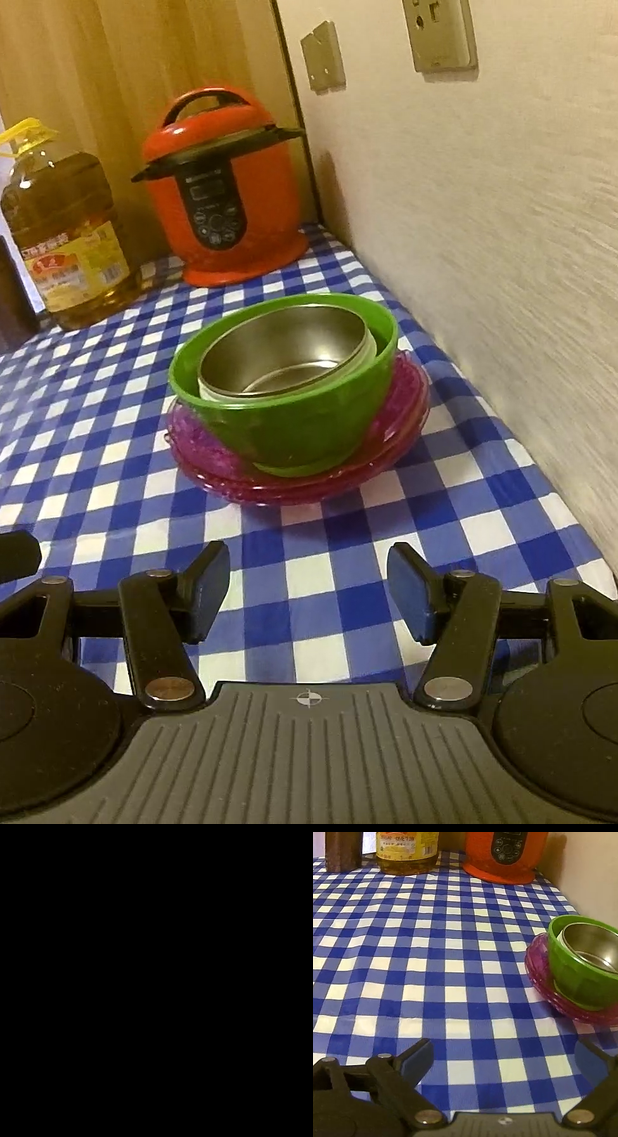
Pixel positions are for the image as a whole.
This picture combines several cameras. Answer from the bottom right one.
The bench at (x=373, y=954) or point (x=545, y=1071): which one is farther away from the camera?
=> Probably the bench at (x=373, y=954).
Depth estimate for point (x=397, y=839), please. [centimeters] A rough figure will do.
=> Point (x=397, y=839) sits about 53 cm away.
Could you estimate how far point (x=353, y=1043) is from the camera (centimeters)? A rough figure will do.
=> I'd estimate 27 cm.
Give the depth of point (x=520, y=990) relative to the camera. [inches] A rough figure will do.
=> Around 14 in.
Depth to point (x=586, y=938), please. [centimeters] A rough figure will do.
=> 34 cm.
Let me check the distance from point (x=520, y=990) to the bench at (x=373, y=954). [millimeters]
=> Around 229 mm, point to point.
